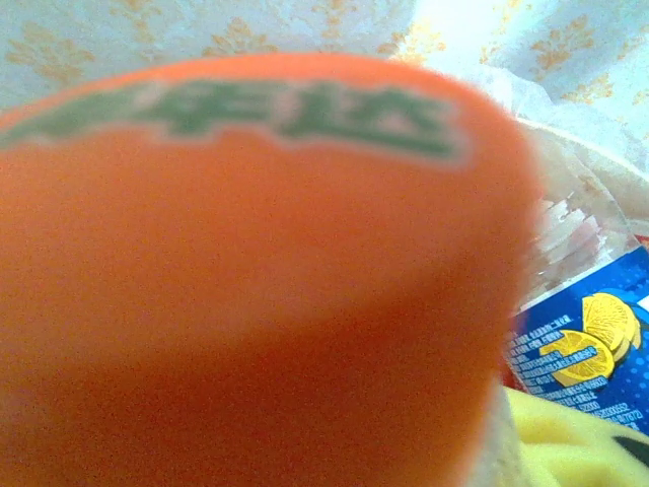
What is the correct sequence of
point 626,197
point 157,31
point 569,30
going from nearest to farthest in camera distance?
1. point 626,197
2. point 157,31
3. point 569,30

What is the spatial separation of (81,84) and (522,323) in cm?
36.2

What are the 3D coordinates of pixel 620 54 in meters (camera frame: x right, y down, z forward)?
(0.285, -0.180, 0.375)

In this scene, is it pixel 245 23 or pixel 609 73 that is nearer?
pixel 245 23

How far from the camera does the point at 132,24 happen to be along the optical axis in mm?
285

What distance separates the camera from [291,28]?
1.004 ft

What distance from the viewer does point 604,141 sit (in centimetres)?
20.0

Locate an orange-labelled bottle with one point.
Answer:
(254, 284)

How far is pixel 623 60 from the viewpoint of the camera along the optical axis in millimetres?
382

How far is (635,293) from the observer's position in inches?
4.44

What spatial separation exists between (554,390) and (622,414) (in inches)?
0.67

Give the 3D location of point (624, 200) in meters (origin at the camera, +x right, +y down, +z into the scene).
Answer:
(0.156, -0.022, 0.202)

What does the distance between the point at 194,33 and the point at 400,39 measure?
0.164m

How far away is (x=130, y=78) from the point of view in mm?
323

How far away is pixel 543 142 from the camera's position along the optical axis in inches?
8.36

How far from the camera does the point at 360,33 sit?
1.042 feet

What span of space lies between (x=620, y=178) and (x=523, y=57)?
0.708ft

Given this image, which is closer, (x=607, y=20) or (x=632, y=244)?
(x=632, y=244)
